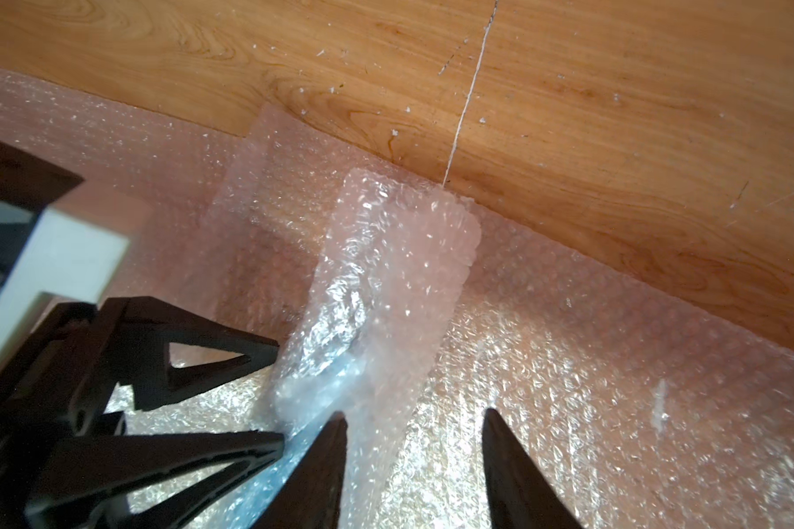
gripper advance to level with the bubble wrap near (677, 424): 48 millimeters
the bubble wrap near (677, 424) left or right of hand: Right
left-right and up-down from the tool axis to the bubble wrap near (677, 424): 145 millimeters to the right and 65 millimeters down
